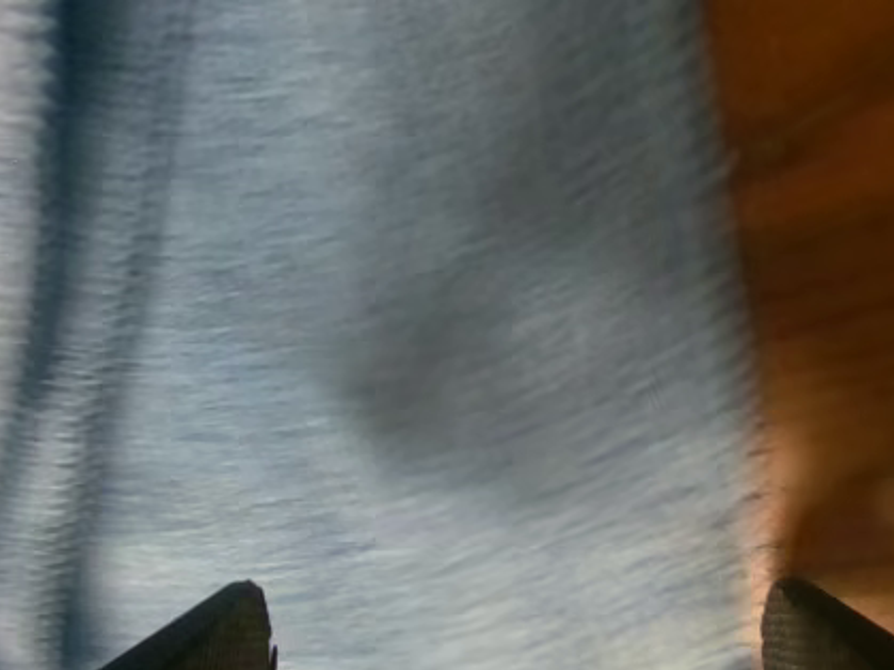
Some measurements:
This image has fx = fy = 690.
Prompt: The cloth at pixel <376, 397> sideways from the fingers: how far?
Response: 2.1 centimeters left

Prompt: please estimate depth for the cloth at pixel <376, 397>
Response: 11.2 centimeters

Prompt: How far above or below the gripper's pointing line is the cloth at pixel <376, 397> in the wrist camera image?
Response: 2.2 centimeters up

